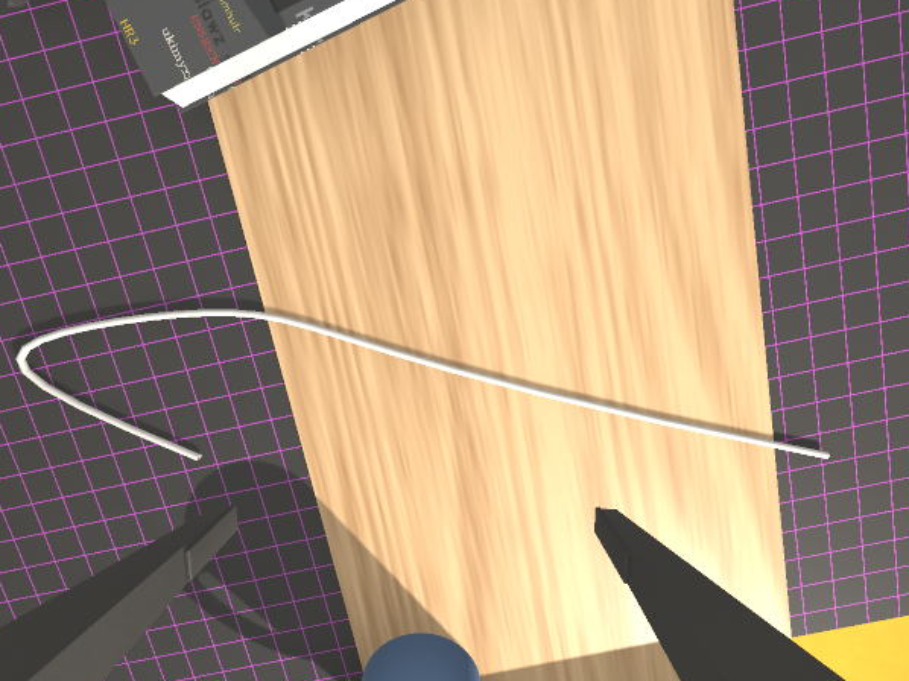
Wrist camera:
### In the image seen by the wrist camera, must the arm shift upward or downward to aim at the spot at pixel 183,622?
down

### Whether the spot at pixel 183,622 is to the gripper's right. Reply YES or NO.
NO

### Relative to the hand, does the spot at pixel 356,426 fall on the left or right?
left

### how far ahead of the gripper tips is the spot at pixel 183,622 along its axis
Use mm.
119 millimetres

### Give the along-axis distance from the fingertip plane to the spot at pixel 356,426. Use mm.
117 millimetres

